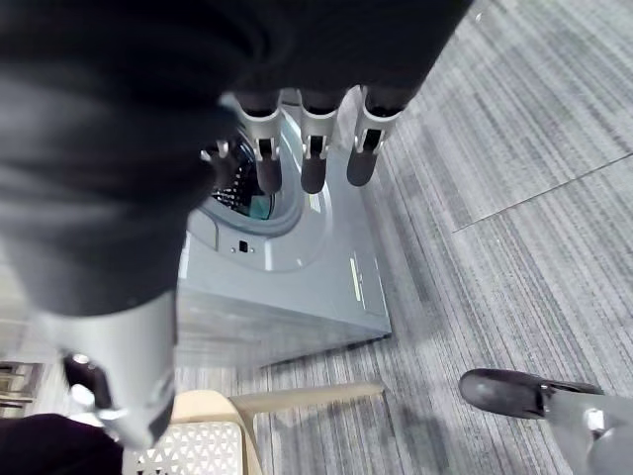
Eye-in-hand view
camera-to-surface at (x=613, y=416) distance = 247 mm
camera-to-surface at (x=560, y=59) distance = 606 mm
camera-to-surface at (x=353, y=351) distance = 709 mm
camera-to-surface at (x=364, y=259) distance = 684 mm
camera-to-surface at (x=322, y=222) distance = 606 mm
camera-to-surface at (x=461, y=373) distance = 559 mm
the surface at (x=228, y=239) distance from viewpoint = 399 mm
